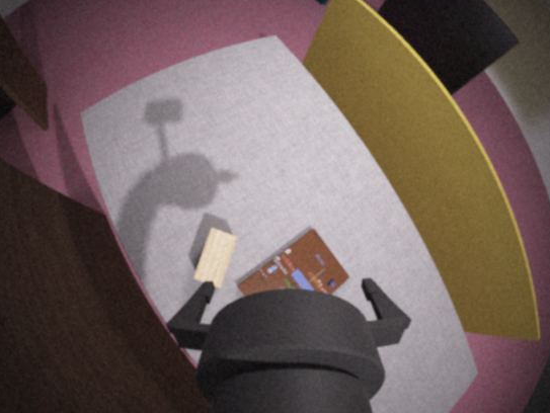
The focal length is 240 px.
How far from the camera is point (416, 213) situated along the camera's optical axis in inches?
28.61

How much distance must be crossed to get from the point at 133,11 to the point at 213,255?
2.227 meters

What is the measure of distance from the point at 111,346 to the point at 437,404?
95.2 centimetres

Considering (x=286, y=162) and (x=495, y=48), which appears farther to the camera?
(x=495, y=48)

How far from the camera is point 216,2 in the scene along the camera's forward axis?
1452mm

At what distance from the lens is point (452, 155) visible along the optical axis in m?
0.505

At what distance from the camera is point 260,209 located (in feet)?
1.517

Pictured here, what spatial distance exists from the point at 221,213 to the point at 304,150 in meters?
0.223

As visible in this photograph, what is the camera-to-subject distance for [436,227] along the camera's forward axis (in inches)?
26.47

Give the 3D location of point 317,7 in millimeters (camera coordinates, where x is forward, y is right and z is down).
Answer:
(1676, 366, -1860)

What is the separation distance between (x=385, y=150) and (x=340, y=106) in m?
0.228

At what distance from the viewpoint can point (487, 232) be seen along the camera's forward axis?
489mm

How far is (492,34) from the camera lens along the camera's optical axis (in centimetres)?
60.8

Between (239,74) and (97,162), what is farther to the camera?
(239,74)

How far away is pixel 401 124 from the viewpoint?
1.988 feet

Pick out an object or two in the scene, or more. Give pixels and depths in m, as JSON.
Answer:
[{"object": "block", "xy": [215, 257], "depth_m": 0.361}, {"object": "book", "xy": [299, 268], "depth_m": 0.435}]

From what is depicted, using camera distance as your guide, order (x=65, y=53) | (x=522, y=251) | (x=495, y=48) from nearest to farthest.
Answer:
(x=522, y=251) < (x=495, y=48) < (x=65, y=53)

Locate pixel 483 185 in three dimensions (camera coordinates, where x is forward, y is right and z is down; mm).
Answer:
(452, 537, -52)
